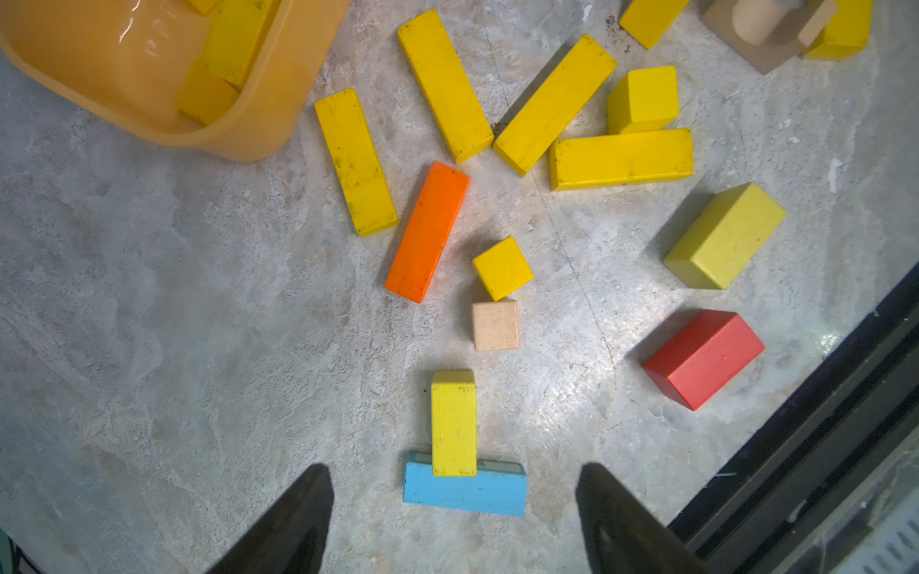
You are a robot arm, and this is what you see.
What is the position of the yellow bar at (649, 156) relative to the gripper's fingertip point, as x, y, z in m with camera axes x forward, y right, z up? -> 0.119, 0.130, 0.134
